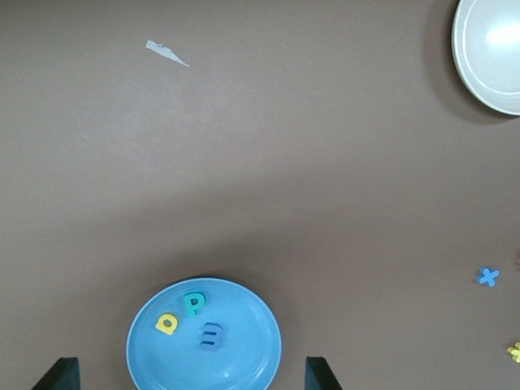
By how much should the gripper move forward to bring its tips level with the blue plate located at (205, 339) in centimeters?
Approximately 33.2 cm

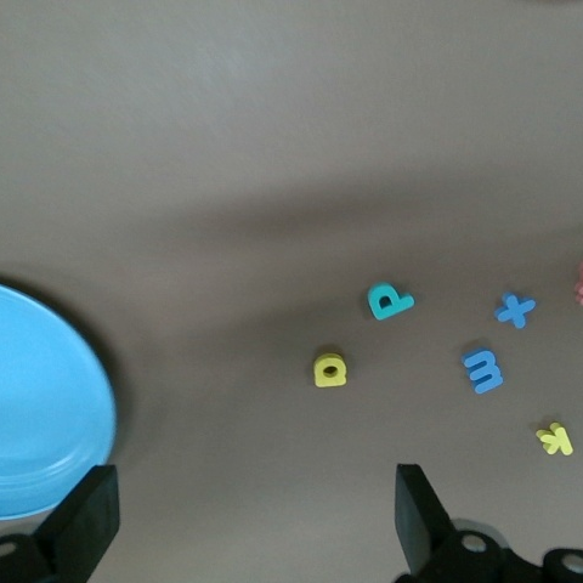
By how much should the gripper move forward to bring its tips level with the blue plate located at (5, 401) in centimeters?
Approximately 18.3 cm

